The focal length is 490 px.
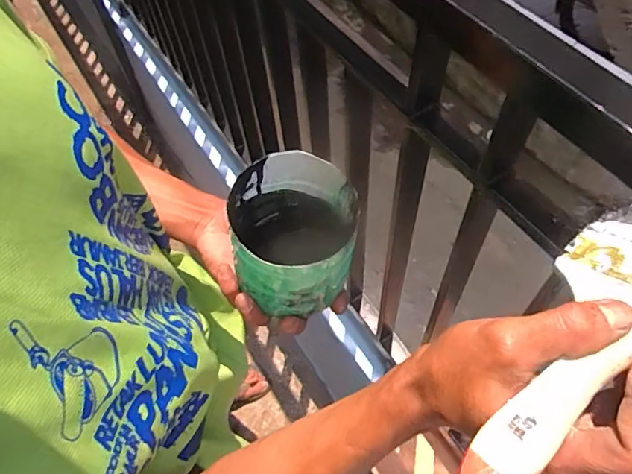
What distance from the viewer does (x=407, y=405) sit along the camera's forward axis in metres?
0.28

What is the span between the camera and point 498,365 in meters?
0.24

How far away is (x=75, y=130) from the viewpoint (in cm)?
30.7

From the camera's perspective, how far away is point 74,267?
282 mm

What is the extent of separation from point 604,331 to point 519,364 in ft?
0.13

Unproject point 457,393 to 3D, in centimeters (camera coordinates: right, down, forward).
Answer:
(7.2, 7.9, 24.9)

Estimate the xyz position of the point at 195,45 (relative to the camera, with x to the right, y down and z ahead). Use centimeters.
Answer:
(-30.7, -48.9, 125.7)

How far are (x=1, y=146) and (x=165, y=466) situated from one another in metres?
0.28

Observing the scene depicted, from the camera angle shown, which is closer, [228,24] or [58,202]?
[58,202]

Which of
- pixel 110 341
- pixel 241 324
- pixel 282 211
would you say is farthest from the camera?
pixel 241 324

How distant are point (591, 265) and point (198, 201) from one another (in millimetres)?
355

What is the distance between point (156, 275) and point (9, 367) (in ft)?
0.59

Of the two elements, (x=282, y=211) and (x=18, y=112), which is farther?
(x=282, y=211)

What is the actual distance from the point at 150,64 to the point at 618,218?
1586mm

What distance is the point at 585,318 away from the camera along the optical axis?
0.734ft

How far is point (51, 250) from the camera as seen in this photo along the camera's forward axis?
0.883 feet

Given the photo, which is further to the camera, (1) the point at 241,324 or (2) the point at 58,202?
(1) the point at 241,324

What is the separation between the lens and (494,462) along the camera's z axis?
21.2 cm

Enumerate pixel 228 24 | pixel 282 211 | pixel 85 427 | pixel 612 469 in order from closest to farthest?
pixel 612 469, pixel 85 427, pixel 282 211, pixel 228 24

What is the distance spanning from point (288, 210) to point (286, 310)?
3.60 inches

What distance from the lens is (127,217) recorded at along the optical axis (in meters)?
0.37

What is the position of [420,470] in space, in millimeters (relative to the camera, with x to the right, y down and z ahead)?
(192, 428, 904)

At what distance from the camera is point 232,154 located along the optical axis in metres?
1.37
